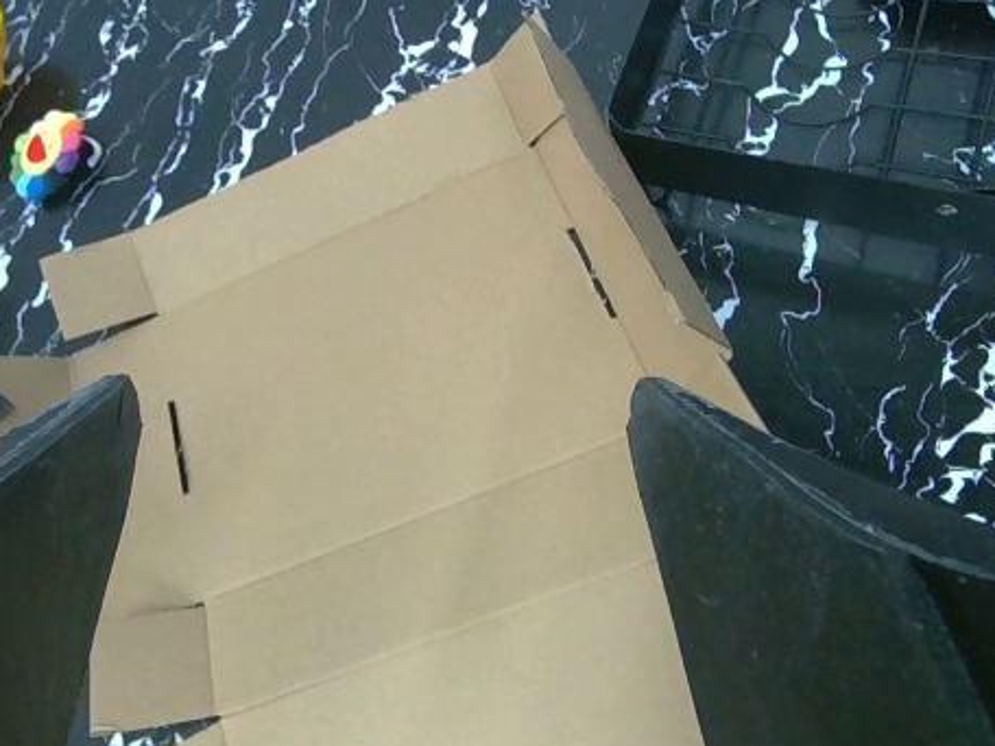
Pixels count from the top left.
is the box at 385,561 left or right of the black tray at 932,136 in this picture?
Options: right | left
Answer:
left
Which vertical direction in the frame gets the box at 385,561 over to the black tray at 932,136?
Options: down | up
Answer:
up
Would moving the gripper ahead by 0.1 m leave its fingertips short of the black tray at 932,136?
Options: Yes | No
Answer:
Yes
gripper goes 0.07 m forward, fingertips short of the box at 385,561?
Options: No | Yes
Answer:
Yes
